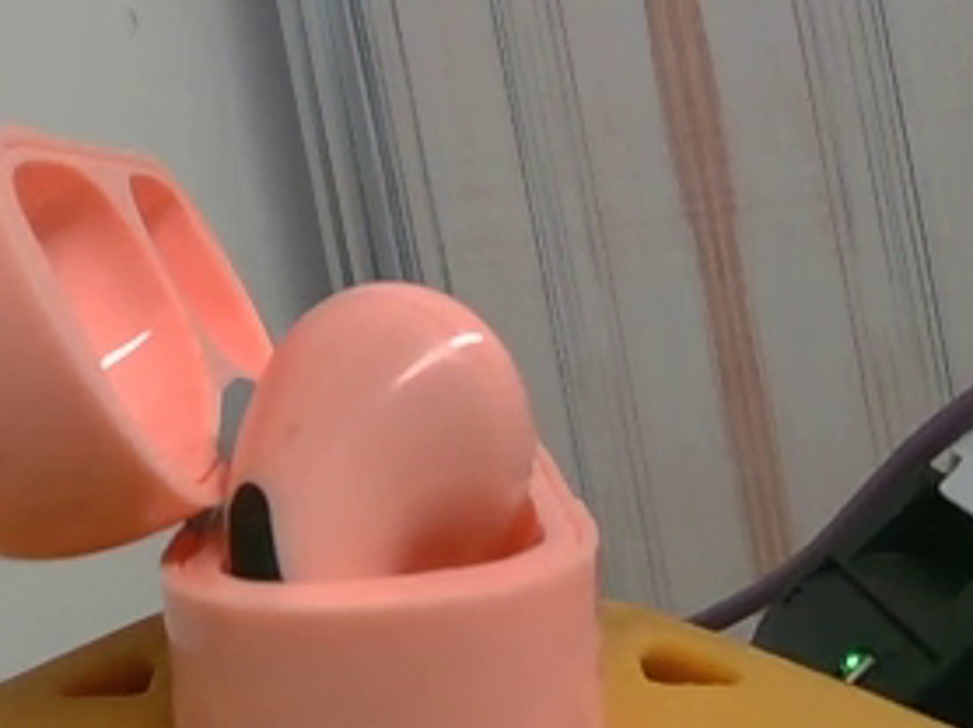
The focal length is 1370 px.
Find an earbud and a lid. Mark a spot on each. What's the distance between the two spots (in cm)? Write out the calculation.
Earbud: pixel (386, 442), depth ~ 6.5 cm
Lid: pixel (43, 323), depth ~ 6.4 cm
Difference across the image ~ 1.7 cm
Depth difference = 6.5 - 6.4 = 0.1 cm
Distance = sqrt(difference across the image**2 + depth difference**2) = sqrt(1.7**2 + 0.1**2) = 1.7 cm
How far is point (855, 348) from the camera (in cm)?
78.0
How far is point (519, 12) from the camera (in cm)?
87.9
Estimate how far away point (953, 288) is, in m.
0.746
